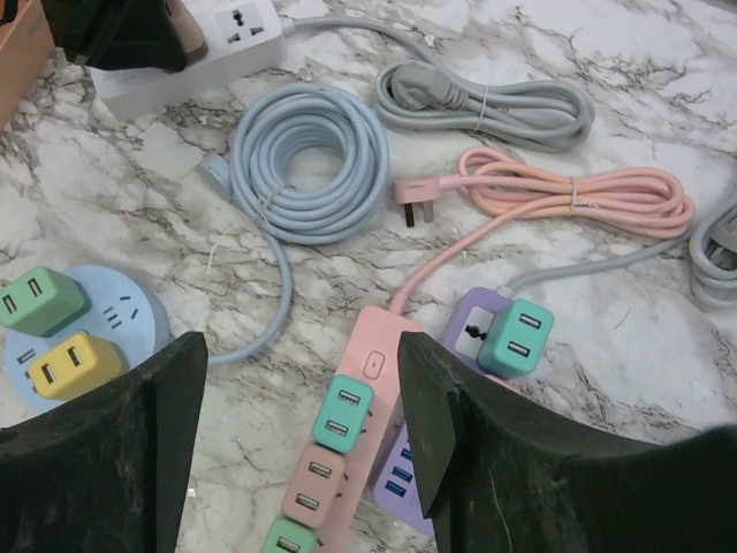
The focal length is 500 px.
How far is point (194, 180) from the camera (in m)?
0.402
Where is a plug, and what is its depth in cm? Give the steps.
Position in the image: (43, 300)
Edges: (20, 275), (57, 330)
Size in pixels = sqrt((57 - 20)**2 + (330 - 275)**2) = 66 px
Real size ~ 4.4 cm
Distance from the camera = focal length * real size / size in pixels = 500 * 4.4 / 66 = 33.3 cm
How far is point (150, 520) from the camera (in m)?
0.098
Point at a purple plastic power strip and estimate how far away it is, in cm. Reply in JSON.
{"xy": [395, 486], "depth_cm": 31.1}
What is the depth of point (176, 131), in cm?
41.3
